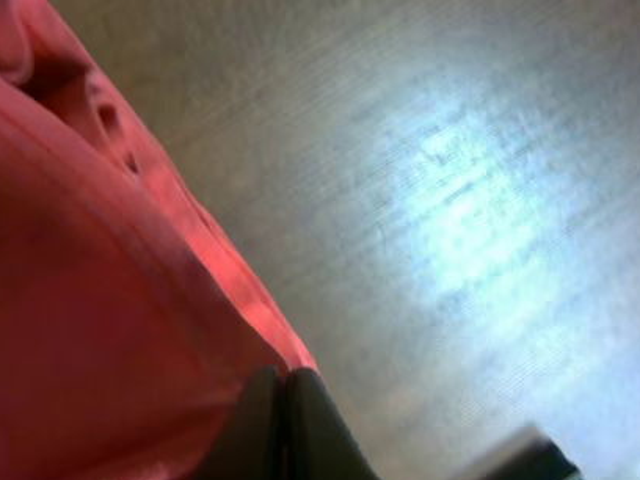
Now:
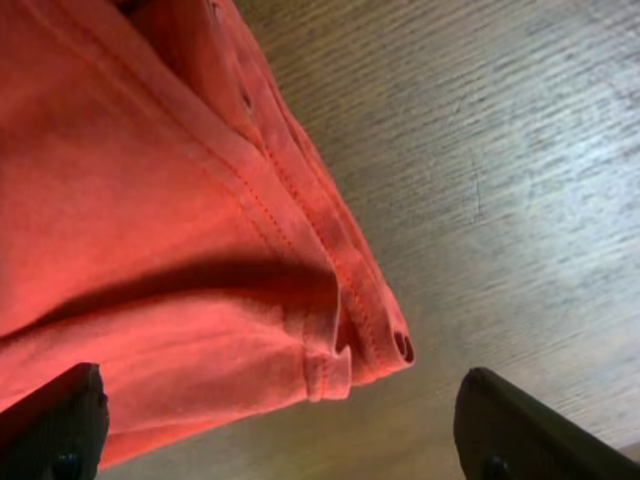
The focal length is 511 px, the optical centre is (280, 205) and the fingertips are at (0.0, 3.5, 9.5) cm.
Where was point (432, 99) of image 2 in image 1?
[291, 176]
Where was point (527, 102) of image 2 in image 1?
[364, 170]
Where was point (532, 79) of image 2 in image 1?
[363, 151]
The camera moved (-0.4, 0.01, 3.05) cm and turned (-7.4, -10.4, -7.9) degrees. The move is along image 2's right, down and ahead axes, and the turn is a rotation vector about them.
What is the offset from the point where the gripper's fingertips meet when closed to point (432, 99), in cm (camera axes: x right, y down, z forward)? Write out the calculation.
In image 1: (291, 176)
Lens distortion: small
Corrected for the turn = (291, 176) rotated by (7.4, 10.4, 7.9) degrees = (395, 116)
Disparity in x = 395 - 432 = -37 px
Pixels from centre = 395 - 280 = 115 px
Depth = (focal length × move right - pixels from centre × move ahead) / disparity = (511 × (-0.4) - 115 × 3.05) / (-37) = (-204.4 - 350.75) / (-37) = -555.15 / (-37) = 15.0 cm
Right of the camera = (x - centre x) × depth / focal length = (432 - 280) × 15.0 / 511 = 4.5 cm
Down from the camera = (y - centre y) × depth / focal length = (99 - 205) × 15.0 / 511 = -3.1 cm
From the fingertips = (right, down, depth) - fingertips = (4.5, -3.1, 15.0) - (0.0, 3.5, 9.5) = (4.5, -6.6, 5.5) cm
Between the fingers? no
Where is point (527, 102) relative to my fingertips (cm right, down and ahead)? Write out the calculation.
In image 1: (364, 170)
Lens distortion: small
Corrected for the turn = (364, 170) rotated by (7.4, 10.4, 7.9) degrees = (475, 119)
Disparity in x = 475 - 527 = -52 px
Pixels from centre = 475 - 280 = 195 px
Depth = (focal length × move right - pixels from centre × move ahead) / disparity = (511 × (-0.4) - 195 × 3.05) / (-52) = (-204.4 - 594.75) / (-52) = -799.15 / (-52) = 15.4 cm
Right of the camera = (x - centre x) × depth / focal length = (527 - 280) × 15.4 / 511 = 7.4 cm
Down from the camera = (y - centre y) × depth / focal length = (102 - 205) × 15.4 / 511 = -3.1 cm
From the fingertips = (right, down, depth) - fingertips = (7.4, -3.1, 15.4) - (0.0, 3.5, 9.5) = (7.4, -6.6, 5.9) cm
Between the fingers? no
